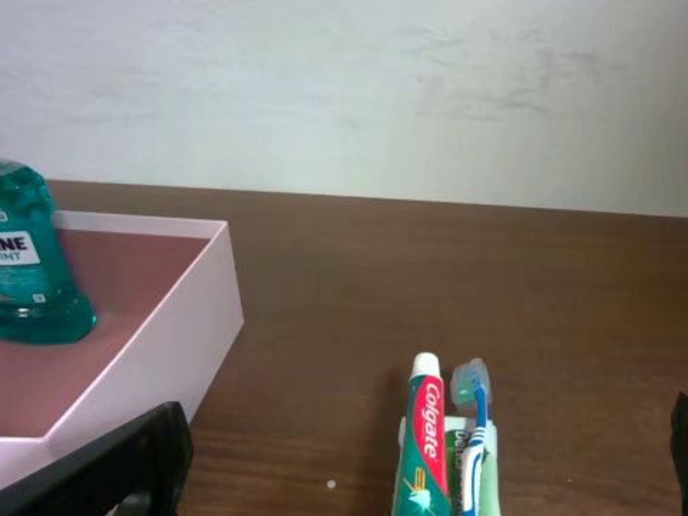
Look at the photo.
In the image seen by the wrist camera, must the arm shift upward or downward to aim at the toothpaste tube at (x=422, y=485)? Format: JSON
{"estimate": "down"}
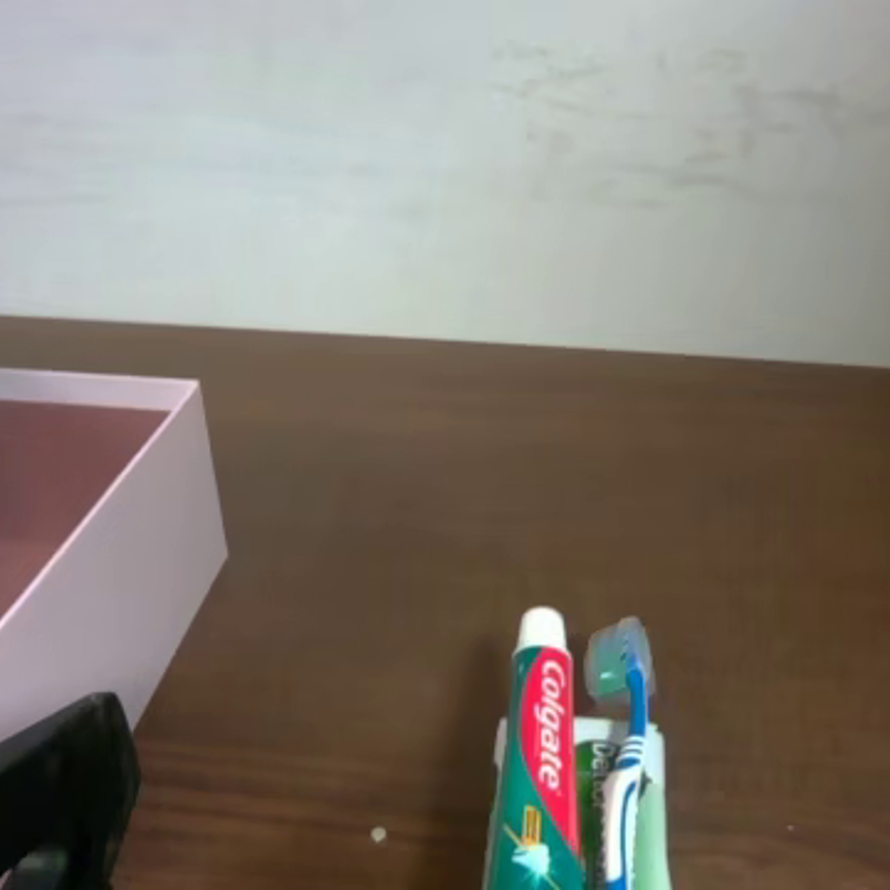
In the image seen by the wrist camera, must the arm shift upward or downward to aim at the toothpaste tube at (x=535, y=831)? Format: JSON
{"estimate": "down"}
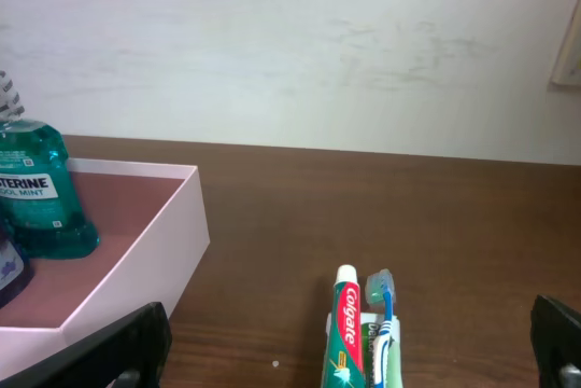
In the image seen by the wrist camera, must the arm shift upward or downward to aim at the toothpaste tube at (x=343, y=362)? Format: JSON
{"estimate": "down"}
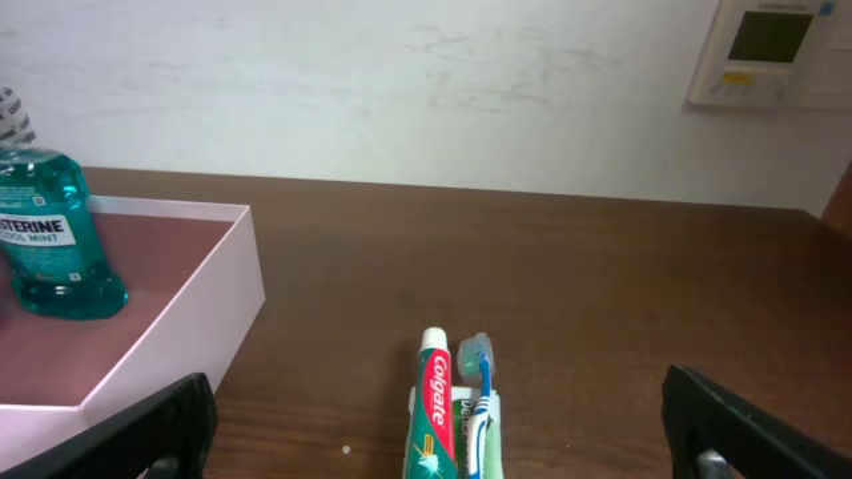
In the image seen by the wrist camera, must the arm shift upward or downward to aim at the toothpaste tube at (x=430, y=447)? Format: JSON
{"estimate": "down"}
